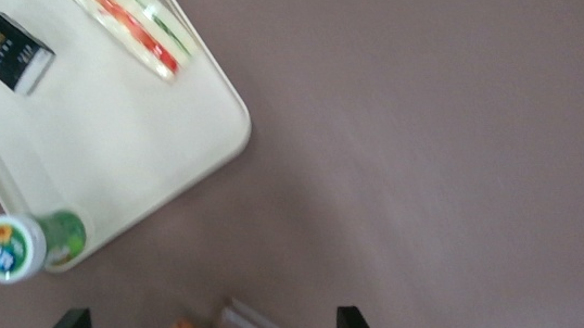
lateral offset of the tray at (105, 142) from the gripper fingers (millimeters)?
Should be 131 mm to the left.

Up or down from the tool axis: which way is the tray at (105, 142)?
Move up.

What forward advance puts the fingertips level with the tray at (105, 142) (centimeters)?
27.3 cm more.

